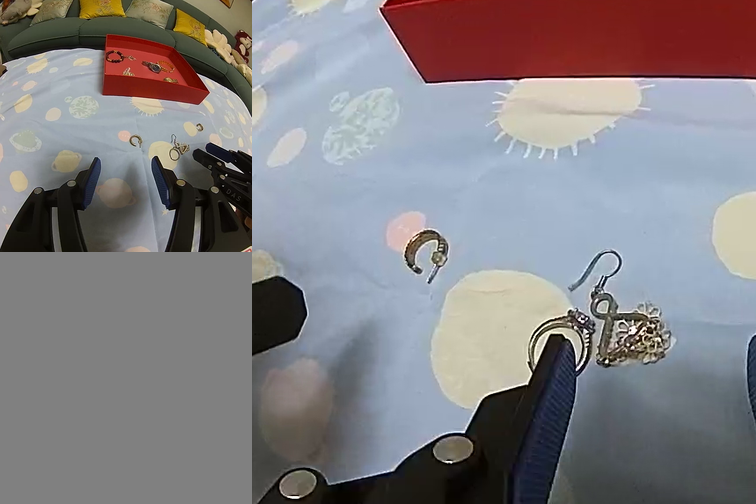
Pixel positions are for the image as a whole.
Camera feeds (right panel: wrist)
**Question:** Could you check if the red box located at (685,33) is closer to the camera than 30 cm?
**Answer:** Yes.

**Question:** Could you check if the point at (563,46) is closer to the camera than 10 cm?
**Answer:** No.

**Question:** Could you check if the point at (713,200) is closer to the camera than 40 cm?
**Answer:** Yes.

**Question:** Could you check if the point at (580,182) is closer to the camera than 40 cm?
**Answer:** Yes.

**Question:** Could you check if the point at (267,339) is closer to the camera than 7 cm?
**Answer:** No.

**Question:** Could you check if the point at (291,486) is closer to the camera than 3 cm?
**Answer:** No.

